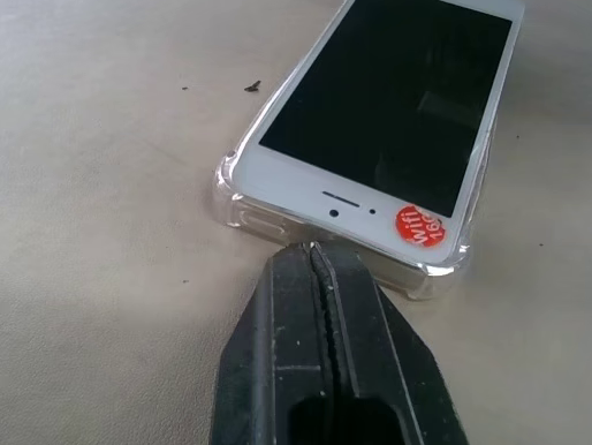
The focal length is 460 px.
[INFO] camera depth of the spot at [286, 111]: 12.1cm
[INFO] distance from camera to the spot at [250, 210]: 10.3cm
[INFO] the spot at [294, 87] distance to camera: 12.7cm
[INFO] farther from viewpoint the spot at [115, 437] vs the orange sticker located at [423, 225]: the orange sticker located at [423, 225]
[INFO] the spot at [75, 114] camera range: 12.0cm
